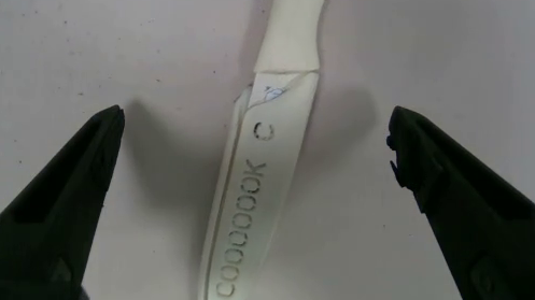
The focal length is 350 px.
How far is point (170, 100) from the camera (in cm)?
12.6
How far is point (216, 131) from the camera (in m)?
0.129
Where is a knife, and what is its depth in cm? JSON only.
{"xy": [271, 165], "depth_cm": 12.8}
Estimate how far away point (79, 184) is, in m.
0.084
